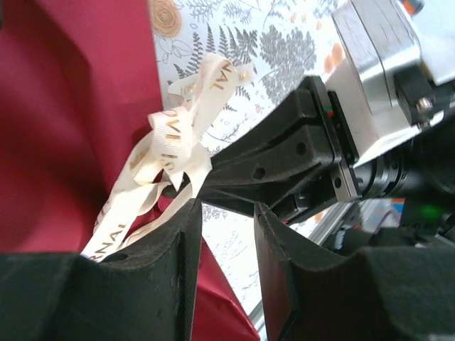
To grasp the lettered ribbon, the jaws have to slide left.
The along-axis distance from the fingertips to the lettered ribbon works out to 37 mm.
